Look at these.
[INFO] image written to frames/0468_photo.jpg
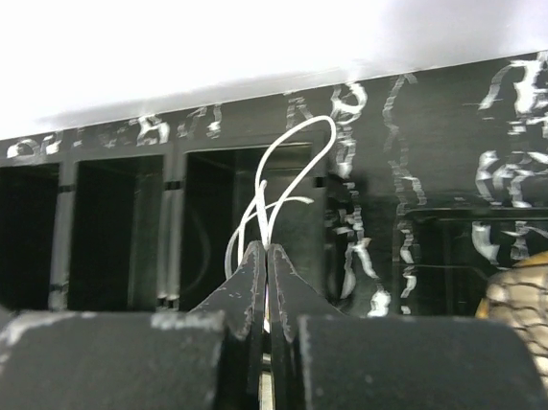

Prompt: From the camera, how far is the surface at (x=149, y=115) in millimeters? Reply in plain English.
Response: Around 408mm.

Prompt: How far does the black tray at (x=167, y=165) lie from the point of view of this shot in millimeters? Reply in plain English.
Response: 291mm from the camera.

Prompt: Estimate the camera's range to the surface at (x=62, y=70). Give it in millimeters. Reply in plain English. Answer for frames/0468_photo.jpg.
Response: Its depth is about 294mm.

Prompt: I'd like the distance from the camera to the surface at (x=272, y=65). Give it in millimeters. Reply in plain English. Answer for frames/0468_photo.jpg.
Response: 291mm, roughly.

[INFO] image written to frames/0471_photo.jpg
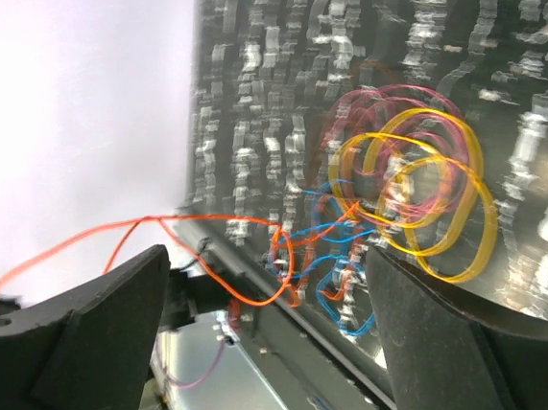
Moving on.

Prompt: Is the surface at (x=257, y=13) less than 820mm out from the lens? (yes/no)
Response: yes

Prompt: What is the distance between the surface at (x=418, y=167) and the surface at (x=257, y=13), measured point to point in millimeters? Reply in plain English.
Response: It's about 344mm.

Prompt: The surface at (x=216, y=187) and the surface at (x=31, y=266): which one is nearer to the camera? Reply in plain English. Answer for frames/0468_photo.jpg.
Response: The surface at (x=216, y=187) sits closer.

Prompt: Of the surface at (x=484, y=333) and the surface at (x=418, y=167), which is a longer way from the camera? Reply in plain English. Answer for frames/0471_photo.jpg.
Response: The surface at (x=418, y=167) is the more distant one.

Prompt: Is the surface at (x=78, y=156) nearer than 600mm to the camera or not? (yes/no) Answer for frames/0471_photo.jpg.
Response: no

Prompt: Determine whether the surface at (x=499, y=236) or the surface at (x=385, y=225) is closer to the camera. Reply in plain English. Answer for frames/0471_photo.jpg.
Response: It's the surface at (x=499, y=236).

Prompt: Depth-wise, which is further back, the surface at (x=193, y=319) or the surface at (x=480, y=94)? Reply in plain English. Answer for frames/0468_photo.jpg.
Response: It would be the surface at (x=480, y=94).

